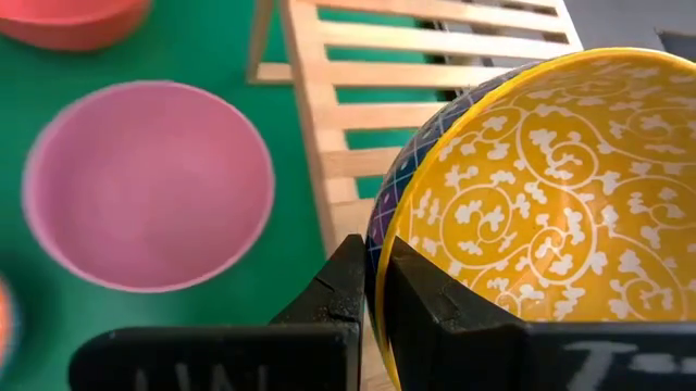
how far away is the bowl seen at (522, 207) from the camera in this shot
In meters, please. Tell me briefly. The distance between the lens and the bowl seen at (522, 207) is 0.143 meters.
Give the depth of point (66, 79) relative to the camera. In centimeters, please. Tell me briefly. The distance between the lens and point (66, 79) is 29.9 centimeters.
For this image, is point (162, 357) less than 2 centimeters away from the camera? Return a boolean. False
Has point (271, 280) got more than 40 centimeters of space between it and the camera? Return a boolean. False
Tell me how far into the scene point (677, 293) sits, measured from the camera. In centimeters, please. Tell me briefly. From the lens, point (677, 293) is about 13.4 centimeters away.
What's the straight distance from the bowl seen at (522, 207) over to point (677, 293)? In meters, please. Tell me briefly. The straight-line distance between the bowl seen at (522, 207) and point (677, 293) is 0.065 meters.
